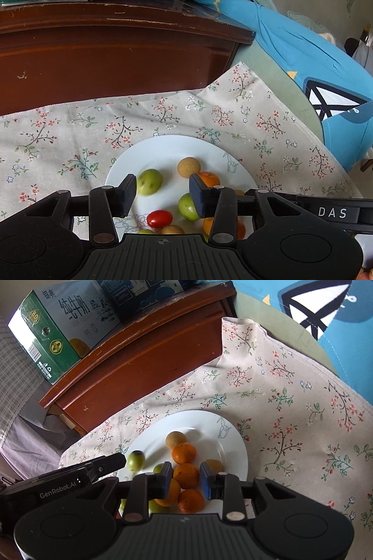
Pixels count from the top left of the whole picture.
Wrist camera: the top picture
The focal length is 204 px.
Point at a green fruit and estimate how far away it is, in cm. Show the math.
Pixel: (149, 182)
Opposite edges: (150, 168), (150, 195)
Apparent span = 195 − 168 = 27 px
True span ≈ 3.1 cm
Depth = focal length × true span / apparent span = 204 × 3.1 / 27 = 23.4 cm
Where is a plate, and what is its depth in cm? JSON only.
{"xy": [163, 148], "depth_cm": 27.9}
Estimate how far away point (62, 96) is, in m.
0.279
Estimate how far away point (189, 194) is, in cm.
21.3
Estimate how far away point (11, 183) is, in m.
0.187
